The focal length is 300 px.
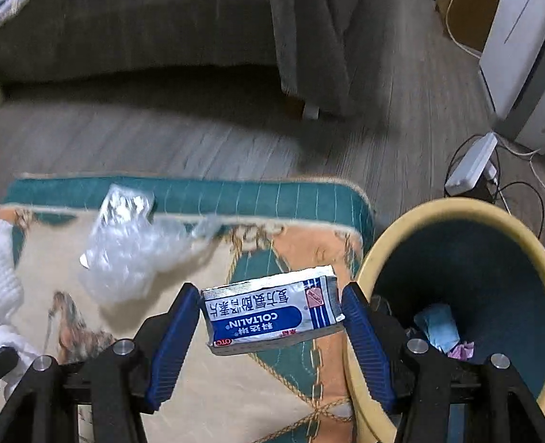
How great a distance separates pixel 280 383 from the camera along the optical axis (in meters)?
0.207

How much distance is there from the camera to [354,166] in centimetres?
61.4

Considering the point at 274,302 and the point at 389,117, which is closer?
the point at 274,302

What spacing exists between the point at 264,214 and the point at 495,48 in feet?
3.278

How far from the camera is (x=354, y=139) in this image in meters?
0.653

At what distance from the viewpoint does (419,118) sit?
69.0cm

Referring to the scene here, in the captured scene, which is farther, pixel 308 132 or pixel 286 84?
pixel 308 132

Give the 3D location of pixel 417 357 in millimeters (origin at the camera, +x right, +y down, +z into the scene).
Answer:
(41, 39, 70)

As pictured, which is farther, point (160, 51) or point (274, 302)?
point (160, 51)

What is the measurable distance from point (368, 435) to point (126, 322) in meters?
0.231

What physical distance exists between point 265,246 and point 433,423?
0.223 m

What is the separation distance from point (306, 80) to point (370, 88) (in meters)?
0.296

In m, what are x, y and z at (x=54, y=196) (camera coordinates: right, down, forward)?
(-0.288, -0.032, 0.310)

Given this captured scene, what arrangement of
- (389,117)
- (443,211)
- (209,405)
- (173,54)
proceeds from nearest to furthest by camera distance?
(209,405) → (443,211) → (173,54) → (389,117)

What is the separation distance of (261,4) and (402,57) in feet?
2.157

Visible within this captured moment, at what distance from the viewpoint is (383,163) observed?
0.615 meters

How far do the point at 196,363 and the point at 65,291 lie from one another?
0.174 m

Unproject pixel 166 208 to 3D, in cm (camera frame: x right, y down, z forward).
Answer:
(-10.8, -1.3, 28.7)

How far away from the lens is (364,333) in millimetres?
90

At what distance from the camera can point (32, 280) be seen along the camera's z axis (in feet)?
0.871

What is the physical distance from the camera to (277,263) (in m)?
0.257

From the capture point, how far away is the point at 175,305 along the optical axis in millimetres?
99

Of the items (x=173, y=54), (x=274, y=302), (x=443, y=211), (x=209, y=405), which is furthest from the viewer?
(x=173, y=54)
